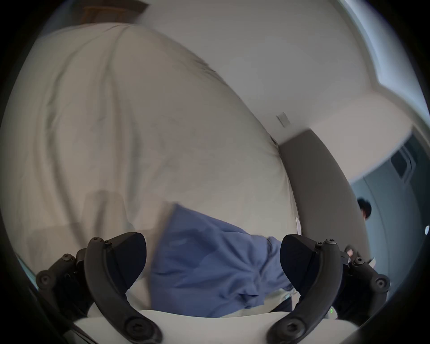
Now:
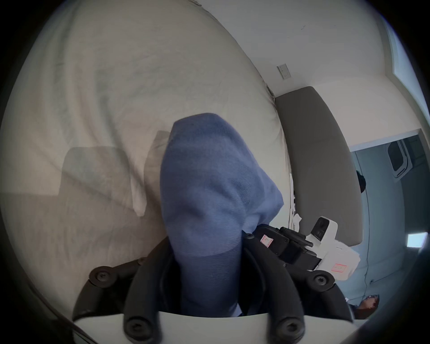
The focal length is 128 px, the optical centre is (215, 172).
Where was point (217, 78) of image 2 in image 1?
[236, 161]
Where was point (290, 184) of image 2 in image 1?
[297, 226]
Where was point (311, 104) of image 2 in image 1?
[311, 146]
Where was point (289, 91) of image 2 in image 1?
[290, 137]
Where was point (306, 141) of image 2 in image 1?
[309, 184]
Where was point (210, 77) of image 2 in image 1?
[232, 163]
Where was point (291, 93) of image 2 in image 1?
[292, 139]
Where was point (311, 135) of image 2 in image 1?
[313, 177]
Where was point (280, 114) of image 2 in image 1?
[284, 162]
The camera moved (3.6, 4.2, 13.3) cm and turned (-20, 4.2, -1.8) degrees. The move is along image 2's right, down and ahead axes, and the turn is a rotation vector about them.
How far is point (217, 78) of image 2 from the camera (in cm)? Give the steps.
Match in image 1: (236, 161)
Lens distortion: too large to triangulate
Depth by eye ~ 23.5 cm
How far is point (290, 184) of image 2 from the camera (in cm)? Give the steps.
Match in image 1: (297, 226)
Lens distortion: too large to triangulate
Depth by eye ~ 68.1 cm
